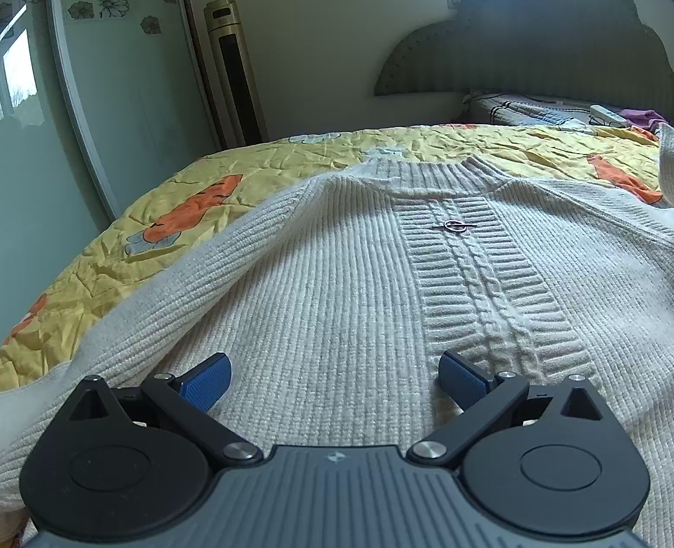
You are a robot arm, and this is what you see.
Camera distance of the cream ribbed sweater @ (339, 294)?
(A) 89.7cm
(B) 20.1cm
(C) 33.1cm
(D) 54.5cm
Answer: B
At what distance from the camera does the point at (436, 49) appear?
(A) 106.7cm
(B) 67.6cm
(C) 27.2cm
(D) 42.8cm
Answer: A
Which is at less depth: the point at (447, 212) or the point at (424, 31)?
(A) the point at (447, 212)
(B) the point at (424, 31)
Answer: A
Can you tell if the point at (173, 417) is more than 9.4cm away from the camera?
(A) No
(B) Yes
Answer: A
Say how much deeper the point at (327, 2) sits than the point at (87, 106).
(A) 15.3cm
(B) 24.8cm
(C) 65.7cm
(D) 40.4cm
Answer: D
